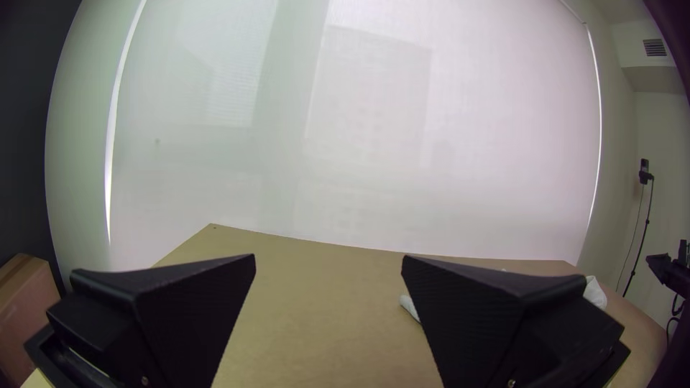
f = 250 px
From where the picture was taken, the point at (x=376, y=204) is about 0.575m away.
From where the picture was taken, the point at (x=237, y=25) is about 0.487m away.
From where the picture was taken, the point at (x=323, y=197) is about 0.567m away.
From where the picture was taken, the point at (x=486, y=259) is about 0.592m away.
From where the picture was taken, the point at (x=175, y=243) is about 0.567m away.
